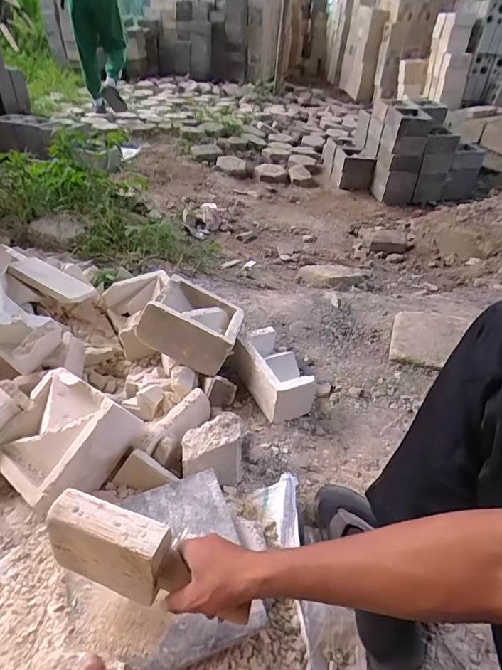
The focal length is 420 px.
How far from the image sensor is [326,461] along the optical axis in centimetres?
83.8

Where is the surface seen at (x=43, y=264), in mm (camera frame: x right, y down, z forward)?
(-553, -188, 1128)

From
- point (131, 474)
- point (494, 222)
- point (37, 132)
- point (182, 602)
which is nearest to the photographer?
point (182, 602)

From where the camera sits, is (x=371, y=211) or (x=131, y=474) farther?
(x=371, y=211)

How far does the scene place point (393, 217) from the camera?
8.250 ft

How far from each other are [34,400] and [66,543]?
1.263 feet

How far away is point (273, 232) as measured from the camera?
2183 mm

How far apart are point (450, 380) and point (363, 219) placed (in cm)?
215.4

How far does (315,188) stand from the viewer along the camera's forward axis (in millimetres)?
2656

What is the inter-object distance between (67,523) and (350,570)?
318 millimetres

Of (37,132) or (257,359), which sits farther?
(37,132)

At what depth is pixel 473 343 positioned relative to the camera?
488 millimetres

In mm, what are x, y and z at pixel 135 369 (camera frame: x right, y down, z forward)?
(-283, 85, 1040)

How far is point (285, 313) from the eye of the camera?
120.2cm

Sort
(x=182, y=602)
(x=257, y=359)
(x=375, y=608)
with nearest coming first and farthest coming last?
(x=375, y=608), (x=182, y=602), (x=257, y=359)

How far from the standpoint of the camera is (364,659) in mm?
568

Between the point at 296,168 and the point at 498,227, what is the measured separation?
1.385 meters

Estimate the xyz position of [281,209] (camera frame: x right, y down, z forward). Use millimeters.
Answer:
(171, -710, 2399)

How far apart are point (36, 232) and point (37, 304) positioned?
0.481 metres

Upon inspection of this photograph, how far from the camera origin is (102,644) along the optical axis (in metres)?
0.531

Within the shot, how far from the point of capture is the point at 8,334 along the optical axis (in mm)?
861

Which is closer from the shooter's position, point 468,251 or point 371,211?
point 468,251

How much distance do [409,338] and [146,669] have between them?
86.4 centimetres
